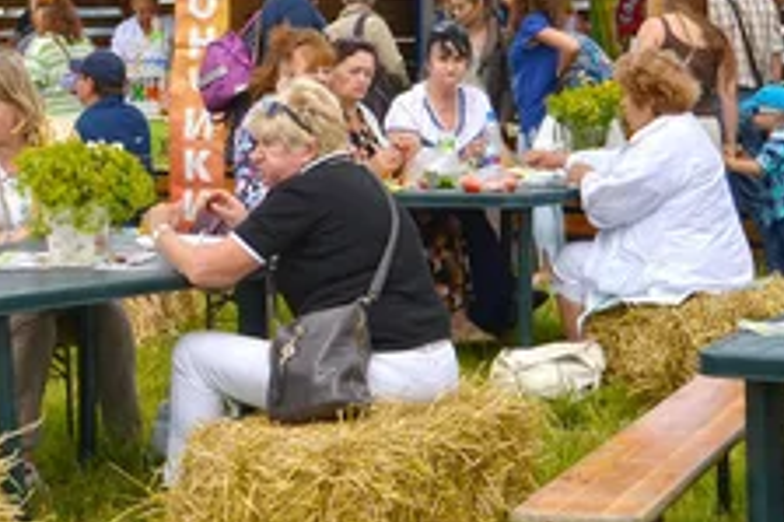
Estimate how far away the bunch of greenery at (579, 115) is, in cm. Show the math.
Edge pixels: (549, 115), (619, 115)
Real size ≈ 26.0 cm
Apparent size = 619 − 549 = 70 px
Focal length ≈ 2310 px
Depth = focal length × real size / apparent size = 2310 × 26.0 / 70 = 858.0 cm
